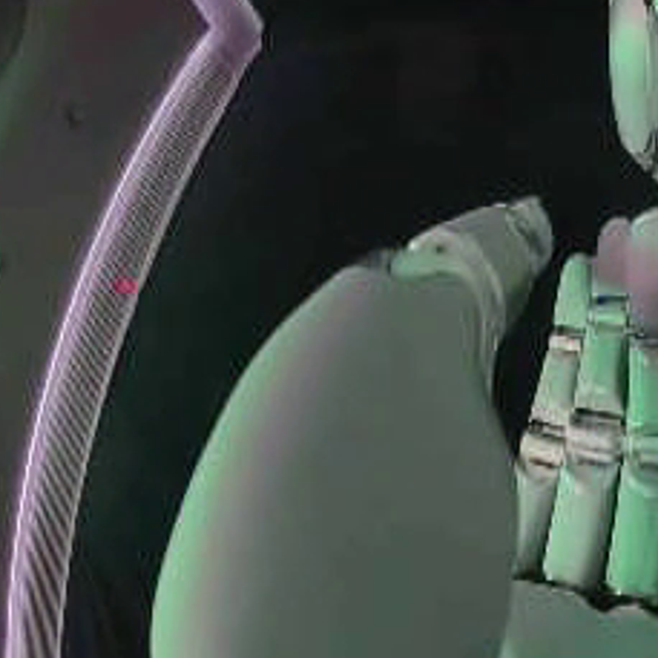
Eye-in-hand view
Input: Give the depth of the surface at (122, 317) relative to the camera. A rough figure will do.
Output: ~124 centimetres
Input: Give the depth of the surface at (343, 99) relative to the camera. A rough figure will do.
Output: ~111 centimetres
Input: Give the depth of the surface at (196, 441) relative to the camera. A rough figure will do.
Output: ~97 centimetres
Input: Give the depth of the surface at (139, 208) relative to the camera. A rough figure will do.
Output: ~129 centimetres
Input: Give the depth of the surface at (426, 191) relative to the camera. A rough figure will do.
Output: ~84 centimetres
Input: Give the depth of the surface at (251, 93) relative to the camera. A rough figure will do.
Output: ~140 centimetres
